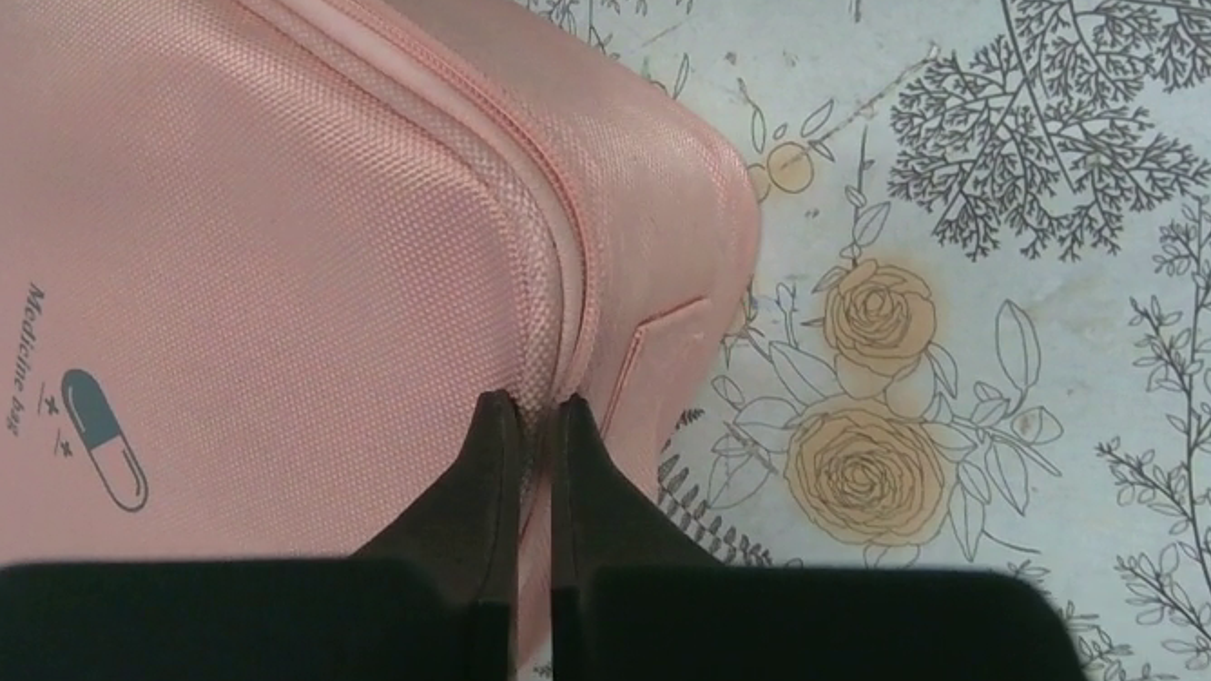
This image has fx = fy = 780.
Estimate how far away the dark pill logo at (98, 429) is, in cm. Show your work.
Actual span ≈ 4.1 cm
Edges: (69, 370), (139, 509)
Span in pixels = √((139 - 69)² + (509 - 370)²) = 156 px
Depth = focal length × actual span / span in pixels = 780 × 4.1 / 156 = 20.5 cm
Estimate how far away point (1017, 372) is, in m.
0.175
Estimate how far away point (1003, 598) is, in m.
0.033
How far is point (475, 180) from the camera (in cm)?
13.1
